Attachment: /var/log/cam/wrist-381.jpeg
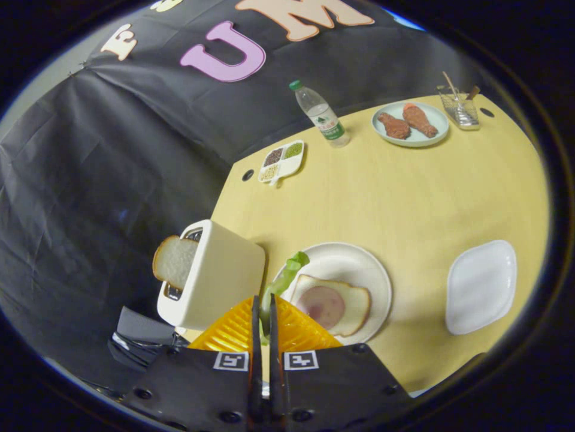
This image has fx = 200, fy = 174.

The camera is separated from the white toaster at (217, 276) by twenty-nine centimetres.
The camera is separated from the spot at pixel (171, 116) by sixty-nine centimetres.
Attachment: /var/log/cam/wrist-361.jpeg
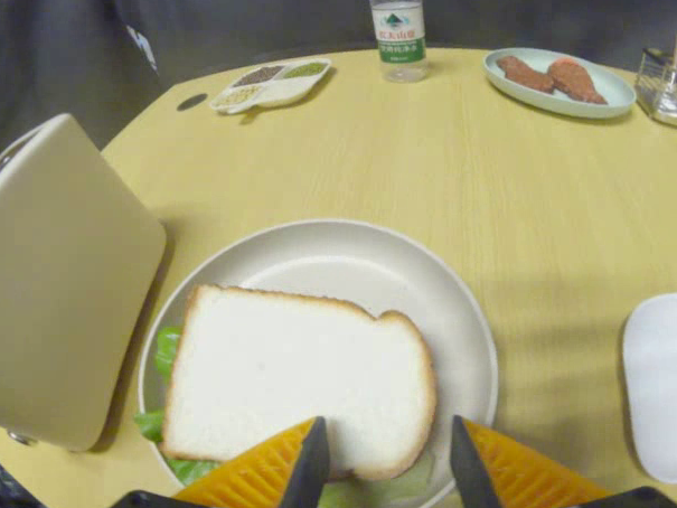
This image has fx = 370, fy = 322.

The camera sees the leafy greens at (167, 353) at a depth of twenty-one centimetres.
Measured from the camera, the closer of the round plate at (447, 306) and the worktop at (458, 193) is the round plate.
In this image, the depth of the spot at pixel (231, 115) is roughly forty-eight centimetres.
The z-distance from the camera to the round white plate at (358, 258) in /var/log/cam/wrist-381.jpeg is twenty-nine centimetres.
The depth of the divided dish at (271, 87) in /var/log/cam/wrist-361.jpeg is forty-seven centimetres.
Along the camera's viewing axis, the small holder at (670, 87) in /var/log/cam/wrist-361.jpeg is twenty-nine centimetres out.
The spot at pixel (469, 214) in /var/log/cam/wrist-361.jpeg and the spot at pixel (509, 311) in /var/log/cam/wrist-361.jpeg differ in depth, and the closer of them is the spot at pixel (509, 311) in /var/log/cam/wrist-361.jpeg.
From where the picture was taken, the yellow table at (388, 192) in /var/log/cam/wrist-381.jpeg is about thirty-four centimetres away.
